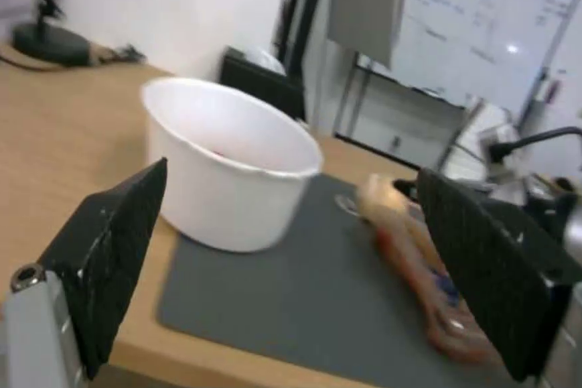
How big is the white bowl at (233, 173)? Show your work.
True span ≈ 18.5 cm
Endpoints: (147, 130), (297, 205)
Apparent span = √((297 - 147)² + (205 - 130)²) = 168 px
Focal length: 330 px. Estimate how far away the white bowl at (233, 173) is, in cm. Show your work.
Depth = focal length × true span / apparent span = 330 × 18.5 / 168 = 36.3 cm
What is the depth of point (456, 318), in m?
0.370
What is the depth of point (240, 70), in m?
0.730
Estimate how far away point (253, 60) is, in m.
0.776
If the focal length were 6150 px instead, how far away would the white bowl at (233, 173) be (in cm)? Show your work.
Depth = focal length × true span / apparent span = 6150 × 18.5 / 168 = 677.2 cm
